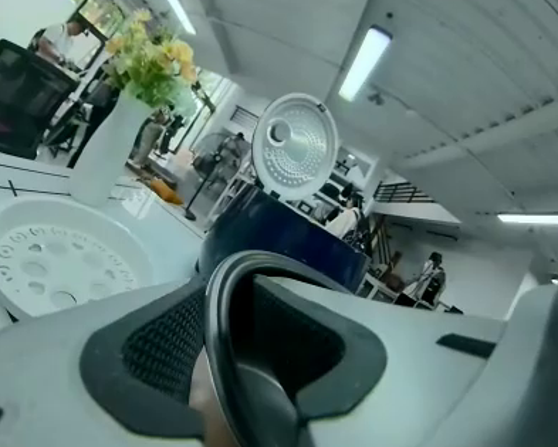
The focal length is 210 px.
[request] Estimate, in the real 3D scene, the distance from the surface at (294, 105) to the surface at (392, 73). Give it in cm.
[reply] Approx. 240.8 cm
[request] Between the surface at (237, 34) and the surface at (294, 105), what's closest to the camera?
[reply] The surface at (294, 105)
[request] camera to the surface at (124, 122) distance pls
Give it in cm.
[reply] Approx. 29.7 cm
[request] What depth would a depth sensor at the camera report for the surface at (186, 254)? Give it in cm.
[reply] Approx. 46.0 cm
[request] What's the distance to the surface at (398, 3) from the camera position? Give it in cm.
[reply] Approx. 113.1 cm
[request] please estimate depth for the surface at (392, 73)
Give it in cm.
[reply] Approx. 199.2 cm
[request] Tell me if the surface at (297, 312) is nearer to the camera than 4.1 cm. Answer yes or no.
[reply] No
